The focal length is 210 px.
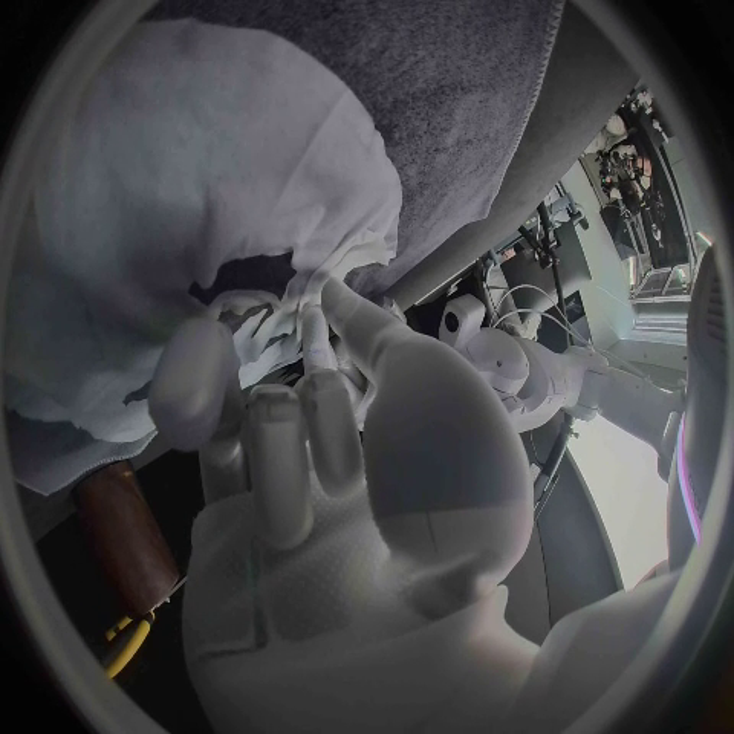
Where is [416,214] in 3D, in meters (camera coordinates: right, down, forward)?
(0.036, -0.079, 0.118)

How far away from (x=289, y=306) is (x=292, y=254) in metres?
0.05

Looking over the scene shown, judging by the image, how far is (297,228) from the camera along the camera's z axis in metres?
0.07

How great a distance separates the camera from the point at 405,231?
0.13 metres

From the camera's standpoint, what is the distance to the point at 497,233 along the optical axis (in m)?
0.31

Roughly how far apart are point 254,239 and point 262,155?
0.03 m

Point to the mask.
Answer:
[199,170]

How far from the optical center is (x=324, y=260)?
0.348 feet

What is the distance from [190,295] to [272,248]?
0.118 ft

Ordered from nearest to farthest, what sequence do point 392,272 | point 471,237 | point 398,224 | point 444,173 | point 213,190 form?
point 213,190
point 444,173
point 398,224
point 392,272
point 471,237

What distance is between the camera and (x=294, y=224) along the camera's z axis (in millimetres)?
69

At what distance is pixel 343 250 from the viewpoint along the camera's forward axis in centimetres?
10.7

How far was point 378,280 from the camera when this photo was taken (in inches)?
7.87

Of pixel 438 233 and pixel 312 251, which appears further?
pixel 438 233

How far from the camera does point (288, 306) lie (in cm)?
12.8

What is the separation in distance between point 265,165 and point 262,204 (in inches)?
0.43

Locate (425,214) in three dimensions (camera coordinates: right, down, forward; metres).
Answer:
(0.044, -0.083, 0.123)

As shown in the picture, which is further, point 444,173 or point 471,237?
point 471,237
